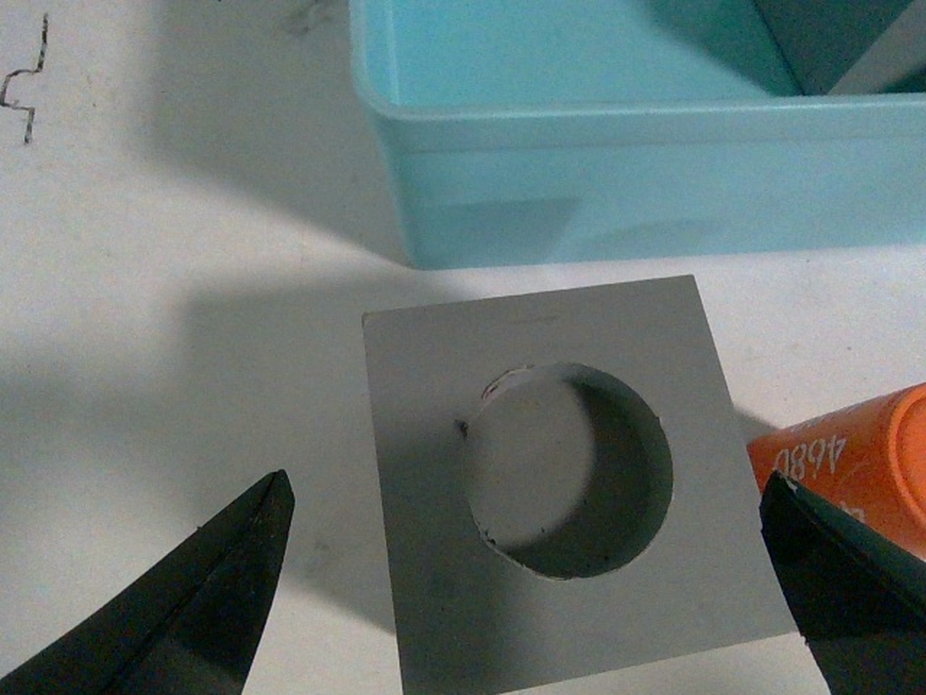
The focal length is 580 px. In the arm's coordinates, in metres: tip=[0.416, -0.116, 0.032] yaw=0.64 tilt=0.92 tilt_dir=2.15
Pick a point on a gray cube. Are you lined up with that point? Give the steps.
Gray cube: pixel (433, 378)
Going straight down, the gripper lands at: (481, 509)
Gap right in the image: about -0.013 m
Gap up in the image: about 0.028 m
Image right, in the arm's axes = (cos(yaw), sin(yaw)) = (cos(0.64), sin(0.64)) = (0.802, 0.597)
Image up, in the arm's axes = (-sin(yaw), cos(yaw)) = (-0.597, 0.802)
Move = gap right * image right + gap up * image up = -0.013 * (0.802, 0.597) + 0.028 * (-0.597, 0.802) = (-0.027, 0.015) m
Target = tip + move = (0.416, -0.116) + (-0.027, 0.015) = (0.389, -0.101) m
Length of the move = sqrt((-0.027)^2 + 0.015^2) = 0.031 m
Lined up (within 0.02 m)? 0.031 >= 0.02, so no
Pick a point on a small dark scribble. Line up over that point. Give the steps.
Small dark scribble: pixel (34, 70)
Going straight down, the gripper lands at: (481, 509)
Gap right in the image: about -0.193 m
Gap up in the image: about 0.193 m
Image right, in the arm's axes = (cos(yaw), sin(yaw)) = (cos(0.64), sin(0.64)) = (0.802, 0.597)
Image up, in the arm's axes = (-sin(yaw), cos(yaw)) = (-0.597, 0.802)
Move = gap right * image right + gap up * image up = -0.193 * (0.802, 0.597) + 0.193 * (-0.597, 0.802) = (-0.270, 0.040) m
Target = tip + move = (0.416, -0.116) + (-0.270, 0.040) = (0.146, -0.076) m
Length of the move = sqrt((-0.270)^2 + 0.040^2) = 0.273 m
Lined up to begin with (within 0.02 m)? 0.273 >= 0.02, so no
